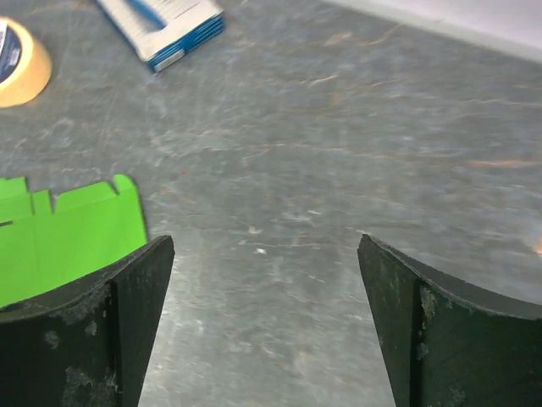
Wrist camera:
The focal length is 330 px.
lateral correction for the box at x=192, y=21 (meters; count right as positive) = -0.09
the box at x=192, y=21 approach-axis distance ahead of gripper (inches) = 14
